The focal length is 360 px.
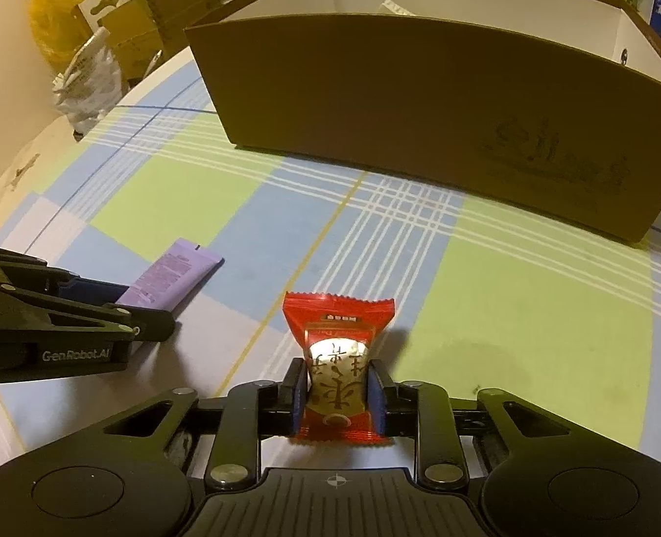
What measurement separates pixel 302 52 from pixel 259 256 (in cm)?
13.1

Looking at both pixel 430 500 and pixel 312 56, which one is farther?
pixel 312 56

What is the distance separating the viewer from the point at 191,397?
8.4 centimetres

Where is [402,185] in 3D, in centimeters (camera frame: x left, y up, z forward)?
(-5.0, 5.8, 24.7)

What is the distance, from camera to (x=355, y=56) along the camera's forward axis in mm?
184

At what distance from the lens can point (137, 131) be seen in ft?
1.203

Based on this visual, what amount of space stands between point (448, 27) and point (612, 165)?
11.8 centimetres

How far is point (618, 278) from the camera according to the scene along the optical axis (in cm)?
18.0

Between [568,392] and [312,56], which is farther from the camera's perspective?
[312,56]

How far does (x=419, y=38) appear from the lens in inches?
6.21

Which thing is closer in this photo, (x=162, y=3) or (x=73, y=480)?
(x=73, y=480)

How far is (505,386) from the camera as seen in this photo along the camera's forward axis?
0.525 ft

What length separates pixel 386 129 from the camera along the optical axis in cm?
22.1

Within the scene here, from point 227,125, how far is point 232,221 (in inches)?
3.68

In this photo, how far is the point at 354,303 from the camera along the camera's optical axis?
0.491 ft

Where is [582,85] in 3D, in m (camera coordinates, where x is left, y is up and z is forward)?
(-0.123, 0.092, 0.132)

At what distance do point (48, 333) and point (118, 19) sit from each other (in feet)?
4.173

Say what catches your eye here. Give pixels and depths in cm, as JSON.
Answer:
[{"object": "red snack packet", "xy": [337, 322], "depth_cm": 14.3}, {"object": "tube", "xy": [175, 274], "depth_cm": 21.8}, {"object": "brown cardboard box", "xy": [434, 113], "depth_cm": 19.4}]
